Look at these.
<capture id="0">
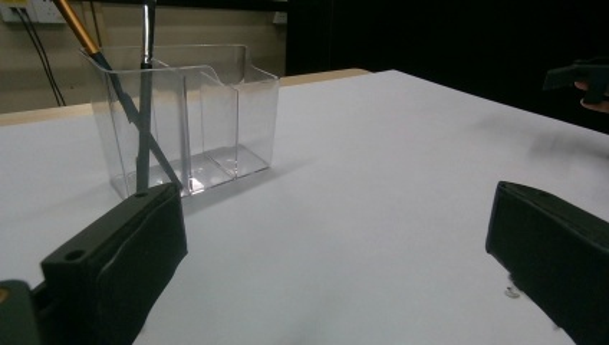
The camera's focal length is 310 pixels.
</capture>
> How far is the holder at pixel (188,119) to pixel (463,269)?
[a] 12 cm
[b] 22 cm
b
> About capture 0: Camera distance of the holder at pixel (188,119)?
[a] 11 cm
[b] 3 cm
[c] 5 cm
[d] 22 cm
d
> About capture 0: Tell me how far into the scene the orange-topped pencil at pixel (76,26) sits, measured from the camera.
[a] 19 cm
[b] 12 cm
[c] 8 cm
a
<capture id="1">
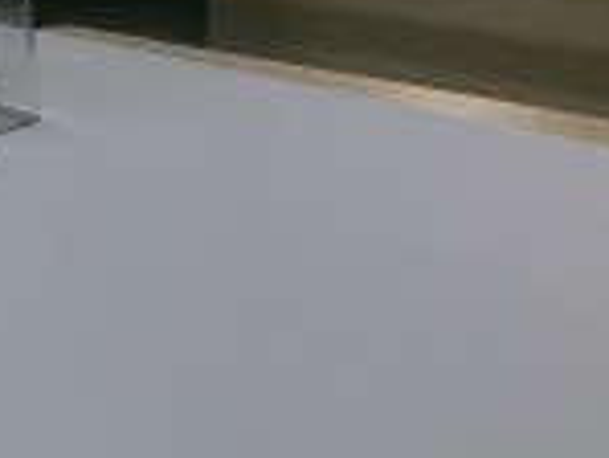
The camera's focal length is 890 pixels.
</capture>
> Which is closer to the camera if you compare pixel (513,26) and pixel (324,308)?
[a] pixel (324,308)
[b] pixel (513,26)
a
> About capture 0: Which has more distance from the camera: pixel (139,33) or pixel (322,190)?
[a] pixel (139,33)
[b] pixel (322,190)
a
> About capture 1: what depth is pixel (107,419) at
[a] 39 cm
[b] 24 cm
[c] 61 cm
b
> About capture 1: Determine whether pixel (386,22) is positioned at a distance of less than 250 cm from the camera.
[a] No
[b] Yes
b
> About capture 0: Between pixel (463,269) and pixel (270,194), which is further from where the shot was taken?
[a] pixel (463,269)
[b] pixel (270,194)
b
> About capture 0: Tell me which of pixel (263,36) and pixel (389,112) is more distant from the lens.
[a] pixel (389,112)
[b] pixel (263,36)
b
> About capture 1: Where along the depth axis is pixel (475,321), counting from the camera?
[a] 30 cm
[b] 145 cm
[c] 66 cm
a
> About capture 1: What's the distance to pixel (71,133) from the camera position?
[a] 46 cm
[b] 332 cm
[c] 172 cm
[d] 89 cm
a
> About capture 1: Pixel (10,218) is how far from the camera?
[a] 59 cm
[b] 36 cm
b
